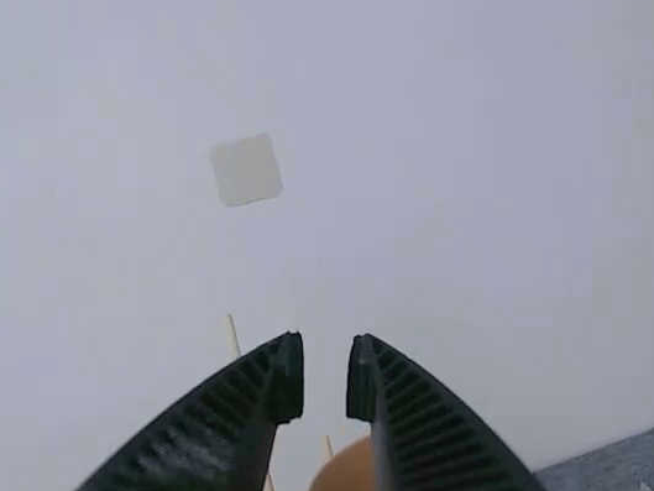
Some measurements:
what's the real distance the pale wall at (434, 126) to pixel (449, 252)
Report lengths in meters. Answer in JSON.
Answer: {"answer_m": 0.118}
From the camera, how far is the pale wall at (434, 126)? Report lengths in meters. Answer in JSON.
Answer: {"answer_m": 0.508}
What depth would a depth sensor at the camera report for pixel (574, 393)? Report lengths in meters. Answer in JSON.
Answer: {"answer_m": 0.529}
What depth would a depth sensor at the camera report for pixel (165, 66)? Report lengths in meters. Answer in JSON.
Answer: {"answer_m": 0.501}
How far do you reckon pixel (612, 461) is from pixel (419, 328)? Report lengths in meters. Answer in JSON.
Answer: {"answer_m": 0.210}
